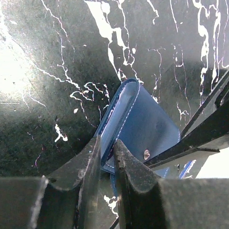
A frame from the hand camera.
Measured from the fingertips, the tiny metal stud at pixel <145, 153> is 59 millimeters away.
